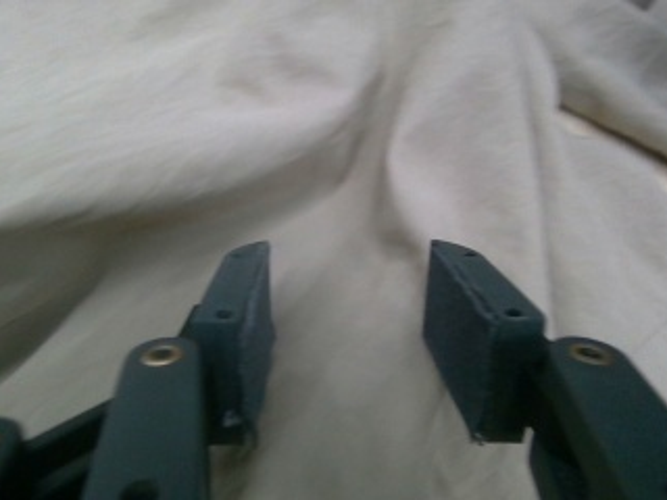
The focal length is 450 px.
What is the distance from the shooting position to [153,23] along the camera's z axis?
163 millimetres

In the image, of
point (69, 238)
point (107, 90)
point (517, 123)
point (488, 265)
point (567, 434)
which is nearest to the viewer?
point (567, 434)

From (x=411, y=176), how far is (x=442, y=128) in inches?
1.13

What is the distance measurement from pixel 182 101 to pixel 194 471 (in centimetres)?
13.0

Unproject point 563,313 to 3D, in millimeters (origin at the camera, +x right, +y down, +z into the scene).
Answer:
(67, 19, 136)

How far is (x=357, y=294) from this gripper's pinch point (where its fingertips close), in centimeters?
1.1

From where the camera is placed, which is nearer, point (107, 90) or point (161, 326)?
point (161, 326)

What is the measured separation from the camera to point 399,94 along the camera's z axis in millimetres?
177

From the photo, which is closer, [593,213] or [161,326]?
[161,326]

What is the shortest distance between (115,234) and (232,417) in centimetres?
7.6

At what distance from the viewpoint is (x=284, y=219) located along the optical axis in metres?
0.14

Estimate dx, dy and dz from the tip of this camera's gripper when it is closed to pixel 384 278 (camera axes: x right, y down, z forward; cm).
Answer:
(1.1, 0.0, 1.5)

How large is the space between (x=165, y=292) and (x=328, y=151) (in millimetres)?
75

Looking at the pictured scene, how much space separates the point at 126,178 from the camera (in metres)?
0.13

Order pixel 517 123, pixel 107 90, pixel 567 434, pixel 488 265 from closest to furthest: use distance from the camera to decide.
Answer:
pixel 567 434 → pixel 488 265 → pixel 107 90 → pixel 517 123

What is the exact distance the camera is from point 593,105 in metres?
0.20

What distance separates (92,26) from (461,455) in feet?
0.59

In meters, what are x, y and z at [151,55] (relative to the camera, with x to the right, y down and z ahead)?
(-0.065, -0.069, 0.157)

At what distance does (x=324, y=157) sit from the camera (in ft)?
0.50

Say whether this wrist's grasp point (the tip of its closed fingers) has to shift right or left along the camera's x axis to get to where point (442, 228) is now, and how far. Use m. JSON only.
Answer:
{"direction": "right", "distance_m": 0.031}

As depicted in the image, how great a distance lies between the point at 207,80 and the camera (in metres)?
0.15

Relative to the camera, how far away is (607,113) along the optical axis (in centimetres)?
19.8

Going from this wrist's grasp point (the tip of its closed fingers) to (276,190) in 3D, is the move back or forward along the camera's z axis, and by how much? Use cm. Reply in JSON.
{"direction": "forward", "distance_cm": 2.4}

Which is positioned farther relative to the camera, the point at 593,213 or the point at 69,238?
the point at 593,213

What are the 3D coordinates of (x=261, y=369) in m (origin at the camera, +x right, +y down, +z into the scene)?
(-0.014, 0.023, 0.087)

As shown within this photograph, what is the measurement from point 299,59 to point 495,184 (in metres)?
0.08

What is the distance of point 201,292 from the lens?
0.11m
